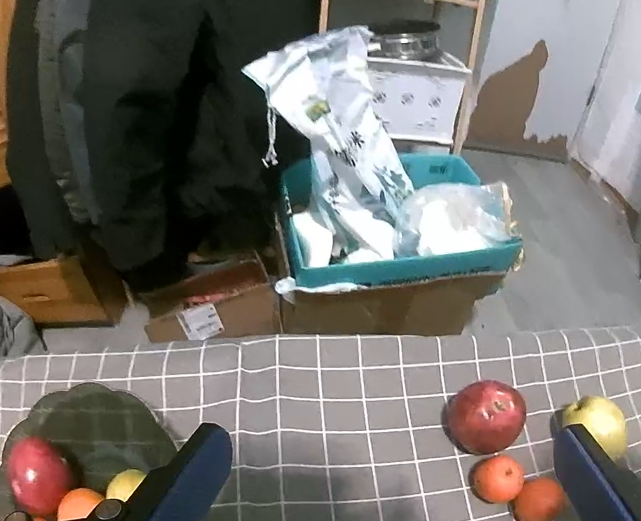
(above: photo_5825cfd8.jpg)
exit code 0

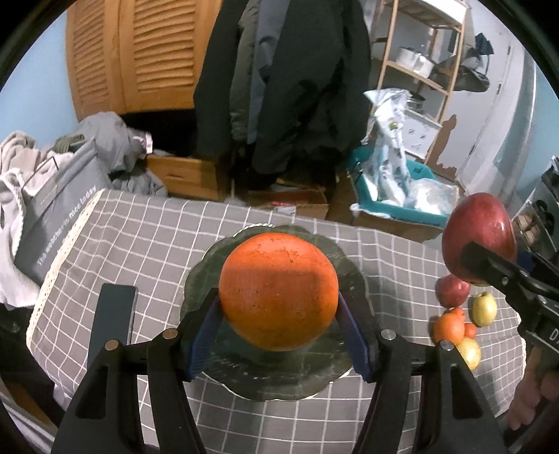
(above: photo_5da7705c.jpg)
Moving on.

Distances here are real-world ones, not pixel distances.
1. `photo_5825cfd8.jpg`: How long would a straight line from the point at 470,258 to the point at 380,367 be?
Looks like 264mm.
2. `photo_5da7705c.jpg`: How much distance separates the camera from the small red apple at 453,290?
Close to 292mm.
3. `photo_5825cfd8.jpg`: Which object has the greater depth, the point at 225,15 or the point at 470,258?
The point at 470,258 is deeper.
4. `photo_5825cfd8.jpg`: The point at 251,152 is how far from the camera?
Roughly 575mm from the viewpoint.
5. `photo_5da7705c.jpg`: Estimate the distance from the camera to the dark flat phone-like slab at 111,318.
Around 238mm.
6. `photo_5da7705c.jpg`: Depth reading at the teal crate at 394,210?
505mm or so.
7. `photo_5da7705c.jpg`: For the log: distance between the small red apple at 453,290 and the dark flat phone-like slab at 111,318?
Best guess: 588mm.
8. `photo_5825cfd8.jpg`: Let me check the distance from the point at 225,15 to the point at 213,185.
~275mm
